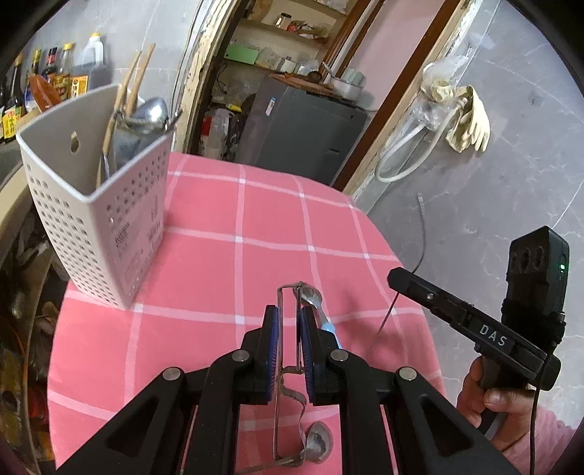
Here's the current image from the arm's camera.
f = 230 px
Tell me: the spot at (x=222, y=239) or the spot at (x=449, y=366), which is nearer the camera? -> The spot at (x=222, y=239)
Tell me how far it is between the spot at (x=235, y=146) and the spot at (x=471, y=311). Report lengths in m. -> 1.75m
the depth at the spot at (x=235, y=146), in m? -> 1.53m
